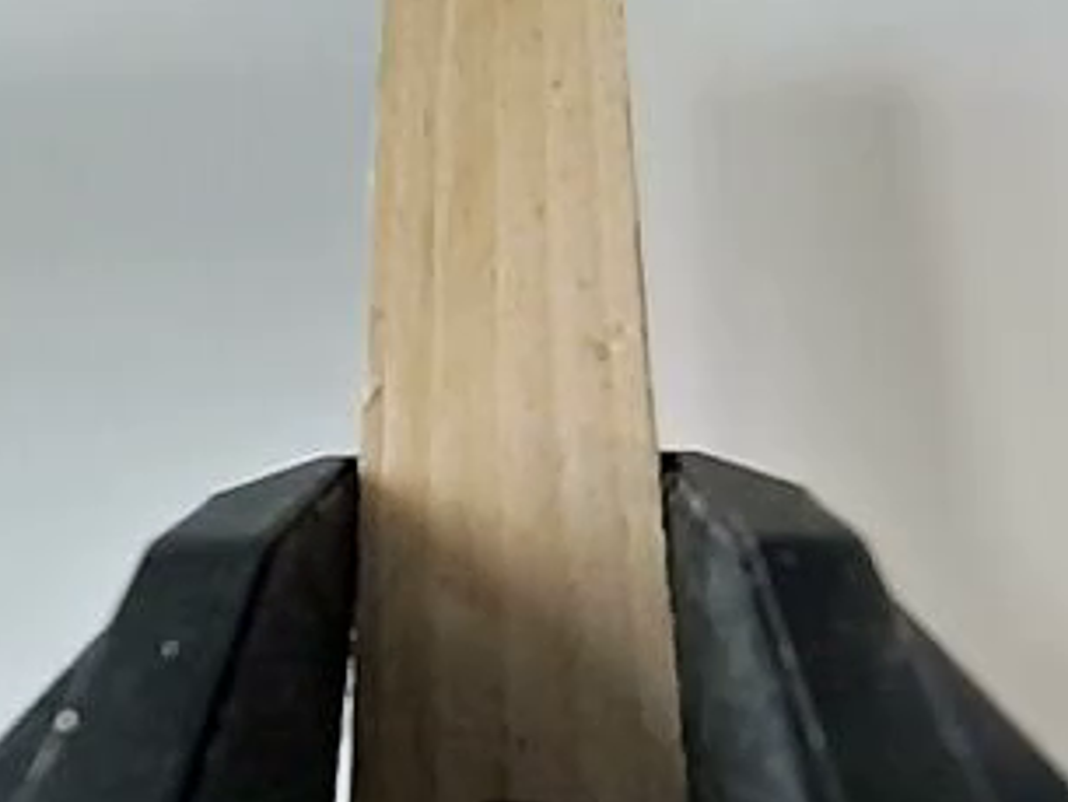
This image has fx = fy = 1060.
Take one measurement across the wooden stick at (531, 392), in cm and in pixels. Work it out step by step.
True span ≈ 2.6 cm
Opposite edges: (369, 395), (649, 391)
Span in pixels = √((649 − 369)² + (395 − 391)²) = 280 px
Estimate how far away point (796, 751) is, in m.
0.061
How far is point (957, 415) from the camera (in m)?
0.160
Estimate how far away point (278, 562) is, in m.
0.074
